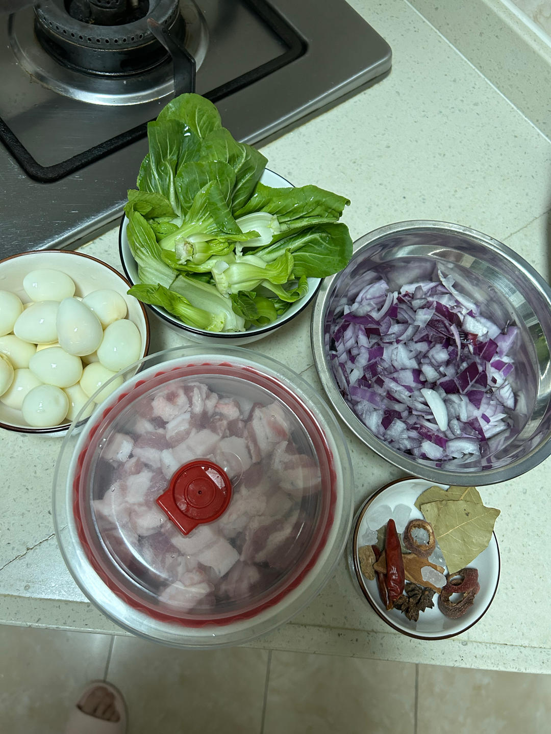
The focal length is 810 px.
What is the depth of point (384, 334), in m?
0.733
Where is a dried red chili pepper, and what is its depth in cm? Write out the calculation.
Position in the image: (394, 564)
Endpoints: (391, 518), (392, 608)
Size in the image = √((392 − 391)² + (608 − 518)²) = 90 px
Real size ≈ 7.7 cm
Depth = focal length × real size ÷ size in the image = 810 × 7.7 ÷ 90 = 69.3 cm
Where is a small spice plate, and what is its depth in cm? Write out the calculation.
Position in the image: (434, 615)
Endpoints: (370, 498), (465, 630)
Size in the image = √((465 − 370)² + (630 − 498)²) = 163 px
Real size ≈ 14.2 cm
Depth = focal length × real size ÷ size in the image = 810 × 14.2 ÷ 163 = 70.6 cm
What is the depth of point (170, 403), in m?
0.633
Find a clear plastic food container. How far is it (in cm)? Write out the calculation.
Position in the image: (203, 497)
Endpoints: (102, 609), (307, 385)
Size in the image = √((307 − 102)² + (609 − 385)²) = 304 px
Real size ≈ 23.2 cm
Depth = focal length × real size ÷ size in the image = 810 × 23.2 ÷ 304 = 61.8 cm
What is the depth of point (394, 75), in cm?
87.3
